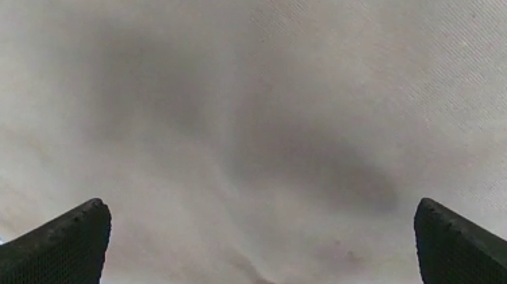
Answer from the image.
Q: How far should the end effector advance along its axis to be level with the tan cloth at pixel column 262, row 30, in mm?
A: 38
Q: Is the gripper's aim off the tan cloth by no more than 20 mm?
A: no
